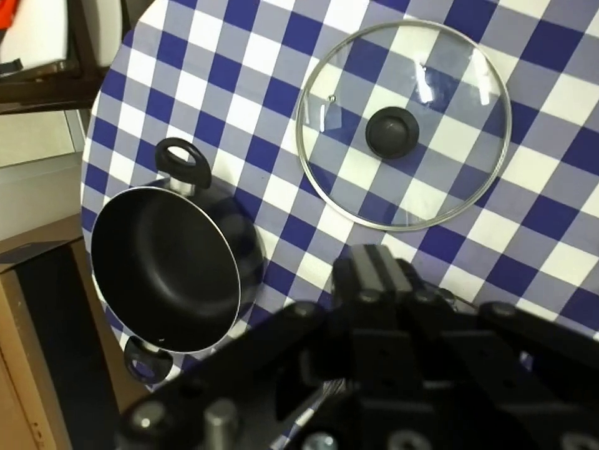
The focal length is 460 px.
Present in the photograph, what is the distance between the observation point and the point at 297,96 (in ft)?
1.959

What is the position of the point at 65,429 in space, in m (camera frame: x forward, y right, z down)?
(1.048, -0.545, 0.477)

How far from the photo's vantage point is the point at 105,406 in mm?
1149

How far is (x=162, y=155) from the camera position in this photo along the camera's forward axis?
56.9cm

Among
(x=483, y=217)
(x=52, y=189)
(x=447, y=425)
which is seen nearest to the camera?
(x=447, y=425)

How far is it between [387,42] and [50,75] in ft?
2.763

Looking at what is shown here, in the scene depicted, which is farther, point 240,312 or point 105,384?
point 105,384

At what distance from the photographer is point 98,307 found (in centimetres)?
115.6

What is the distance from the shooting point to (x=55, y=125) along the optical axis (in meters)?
1.784

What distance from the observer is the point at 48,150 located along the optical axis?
183.3 cm

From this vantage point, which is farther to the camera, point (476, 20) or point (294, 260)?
point (294, 260)

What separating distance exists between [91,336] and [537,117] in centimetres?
106.8

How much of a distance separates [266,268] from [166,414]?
0.611 meters

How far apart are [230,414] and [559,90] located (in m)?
0.527

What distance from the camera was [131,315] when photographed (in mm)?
705

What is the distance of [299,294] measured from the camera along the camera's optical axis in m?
0.684

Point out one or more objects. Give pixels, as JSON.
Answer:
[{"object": "glass lid", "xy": [405, 124]}]

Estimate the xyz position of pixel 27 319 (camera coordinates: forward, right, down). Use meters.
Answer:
(0.979, -0.593, 0.207)
